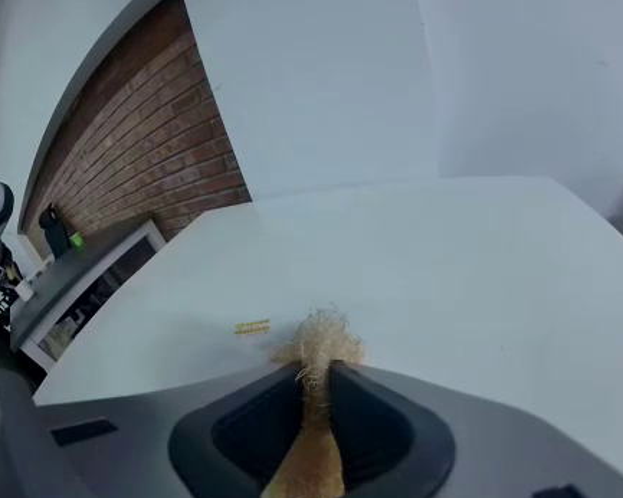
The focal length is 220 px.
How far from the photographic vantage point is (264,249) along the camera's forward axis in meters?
0.312

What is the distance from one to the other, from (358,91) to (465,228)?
0.918ft

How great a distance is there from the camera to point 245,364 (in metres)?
0.166

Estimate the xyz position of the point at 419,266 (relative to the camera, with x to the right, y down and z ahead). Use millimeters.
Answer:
(111, 18, 210)

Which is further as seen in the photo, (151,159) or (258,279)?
(151,159)

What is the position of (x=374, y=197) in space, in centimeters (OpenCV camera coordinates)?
(10.9, -8.9, 36.3)

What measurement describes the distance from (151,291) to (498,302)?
1.430ft

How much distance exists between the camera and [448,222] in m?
0.258

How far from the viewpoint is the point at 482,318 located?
0.473 feet

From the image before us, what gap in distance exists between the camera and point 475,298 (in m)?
0.161

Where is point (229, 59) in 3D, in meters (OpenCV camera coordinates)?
(-0.158, -0.363, 0.329)

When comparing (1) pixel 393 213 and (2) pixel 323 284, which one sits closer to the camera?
(2) pixel 323 284

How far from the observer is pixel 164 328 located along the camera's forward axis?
221 mm

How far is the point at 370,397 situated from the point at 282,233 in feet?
0.944

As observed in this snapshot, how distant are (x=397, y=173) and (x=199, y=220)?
1.515 feet

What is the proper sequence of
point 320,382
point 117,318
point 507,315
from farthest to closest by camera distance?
point 117,318
point 507,315
point 320,382

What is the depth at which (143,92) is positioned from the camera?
576mm

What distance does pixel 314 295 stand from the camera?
0.705ft

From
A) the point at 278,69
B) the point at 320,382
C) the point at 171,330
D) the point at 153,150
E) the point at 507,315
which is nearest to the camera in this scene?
the point at 320,382

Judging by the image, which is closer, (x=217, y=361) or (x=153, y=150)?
(x=217, y=361)

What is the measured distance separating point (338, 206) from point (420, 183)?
163 mm

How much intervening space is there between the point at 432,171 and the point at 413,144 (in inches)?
2.50

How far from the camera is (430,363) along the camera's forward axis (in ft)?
0.432
